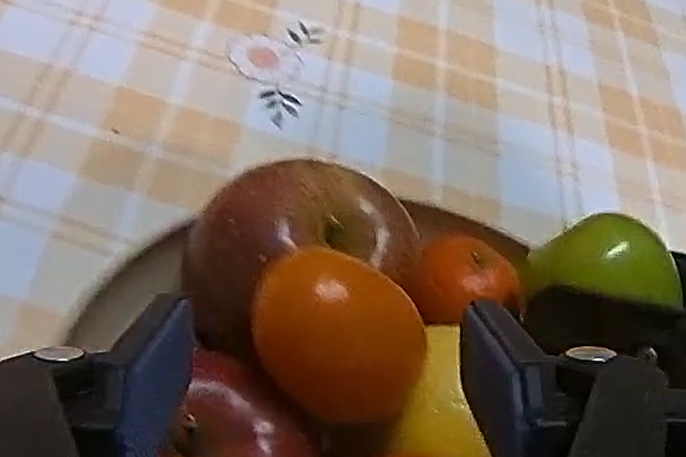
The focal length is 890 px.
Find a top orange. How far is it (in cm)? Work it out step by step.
Position in the image: (339, 336)
Edge pixels: (299, 410), (370, 264)
Span in the image = √((370 - 299)² + (410 - 264)²) = 162 px
Real span ≈ 3.5 cm
Depth = focal length × real span / span in the image = 890 × 3.5 / 162 = 19.2 cm
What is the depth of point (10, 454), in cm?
7.9
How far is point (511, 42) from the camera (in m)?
0.430
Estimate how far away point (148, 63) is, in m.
0.344
